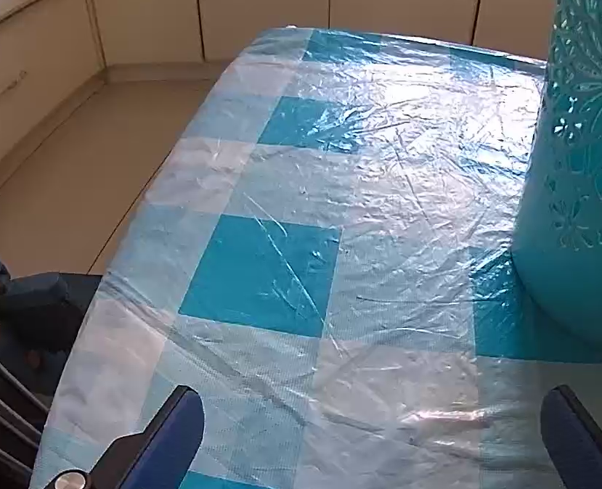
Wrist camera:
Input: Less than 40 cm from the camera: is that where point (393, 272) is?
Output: yes
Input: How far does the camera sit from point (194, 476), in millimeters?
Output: roughly 121 mm
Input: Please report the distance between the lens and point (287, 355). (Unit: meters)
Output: roughly 0.151 m
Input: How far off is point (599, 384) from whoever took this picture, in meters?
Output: roughly 0.132 m
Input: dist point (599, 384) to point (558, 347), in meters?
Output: roughly 0.022 m
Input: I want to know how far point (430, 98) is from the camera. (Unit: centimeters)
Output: roughly 27.6 cm
